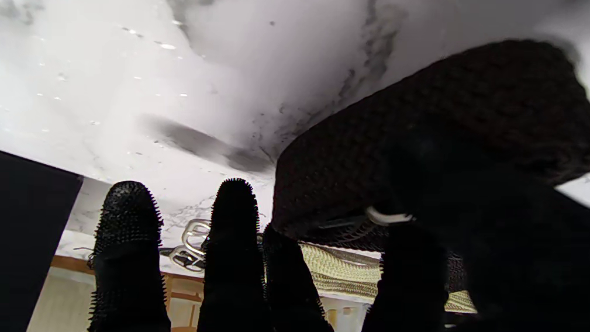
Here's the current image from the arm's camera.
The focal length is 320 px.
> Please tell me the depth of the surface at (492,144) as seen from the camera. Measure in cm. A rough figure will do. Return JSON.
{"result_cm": 7}
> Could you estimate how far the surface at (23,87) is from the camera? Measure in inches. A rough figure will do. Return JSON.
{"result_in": 5}
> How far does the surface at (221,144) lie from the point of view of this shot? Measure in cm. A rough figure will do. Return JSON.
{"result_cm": 14}
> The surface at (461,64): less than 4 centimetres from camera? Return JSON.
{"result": false}
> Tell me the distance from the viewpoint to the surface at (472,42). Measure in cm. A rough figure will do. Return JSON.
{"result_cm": 8}
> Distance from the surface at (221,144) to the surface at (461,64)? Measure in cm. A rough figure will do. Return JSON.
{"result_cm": 10}
